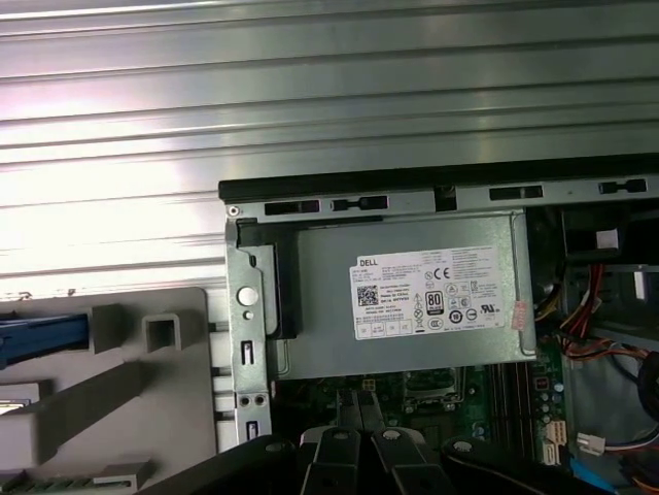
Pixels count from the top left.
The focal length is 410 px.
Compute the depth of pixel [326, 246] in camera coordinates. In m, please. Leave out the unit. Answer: 0.21
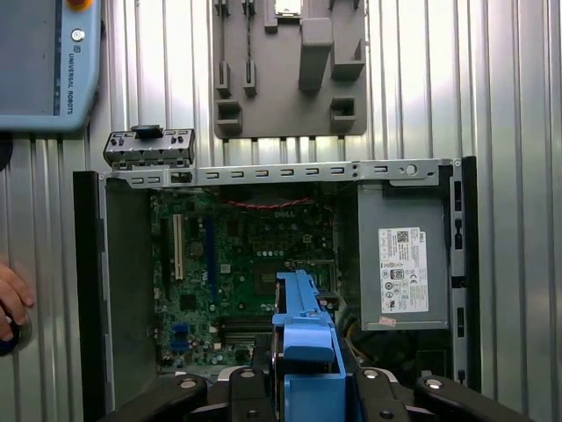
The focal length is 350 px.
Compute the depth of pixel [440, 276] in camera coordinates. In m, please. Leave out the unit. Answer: 0.31
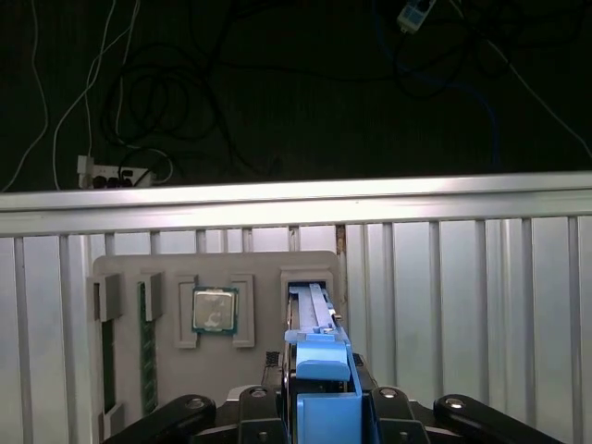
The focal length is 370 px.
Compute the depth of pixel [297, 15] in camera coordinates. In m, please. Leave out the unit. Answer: 1.14
